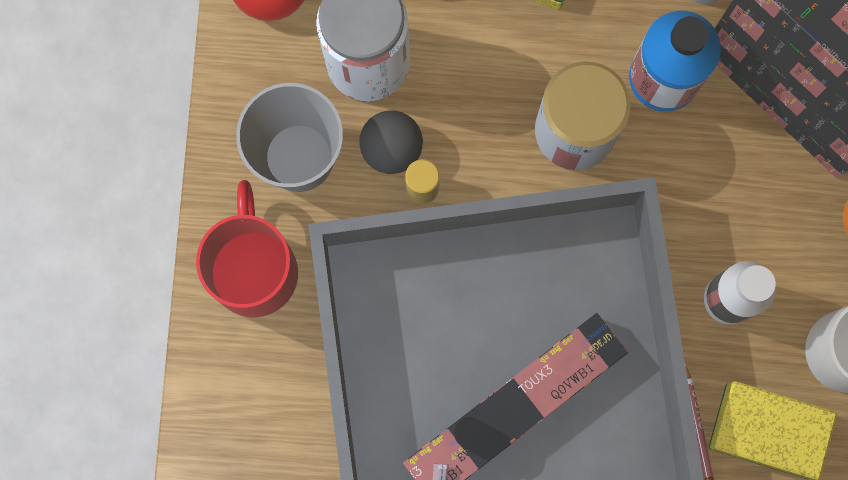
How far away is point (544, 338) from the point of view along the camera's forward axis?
1.39m

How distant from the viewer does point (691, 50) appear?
50.68 inches

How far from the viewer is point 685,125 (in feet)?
4.67

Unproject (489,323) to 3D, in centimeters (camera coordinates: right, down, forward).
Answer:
(5.8, 7.5, 139.6)

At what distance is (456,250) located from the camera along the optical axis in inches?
55.33

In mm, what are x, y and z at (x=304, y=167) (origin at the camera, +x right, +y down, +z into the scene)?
(-108, -66, 1416)

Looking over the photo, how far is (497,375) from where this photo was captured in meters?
1.39

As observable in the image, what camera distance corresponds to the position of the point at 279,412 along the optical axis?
4.554ft

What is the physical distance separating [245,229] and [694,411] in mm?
428

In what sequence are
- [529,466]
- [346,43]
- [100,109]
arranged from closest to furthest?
[346,43]
[529,466]
[100,109]

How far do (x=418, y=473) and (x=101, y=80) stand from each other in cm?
109.2

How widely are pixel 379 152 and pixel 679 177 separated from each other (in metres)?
0.28

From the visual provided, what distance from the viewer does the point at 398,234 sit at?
1.39 metres

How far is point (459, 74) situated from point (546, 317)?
0.24 meters

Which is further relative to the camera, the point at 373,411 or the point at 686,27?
the point at 373,411

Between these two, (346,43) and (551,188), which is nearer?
(346,43)

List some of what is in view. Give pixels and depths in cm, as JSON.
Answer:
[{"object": "pen", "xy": [699, 431], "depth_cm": 137.6}, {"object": "box", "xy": [524, 400], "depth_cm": 135.1}]

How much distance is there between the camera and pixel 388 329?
1.40 metres
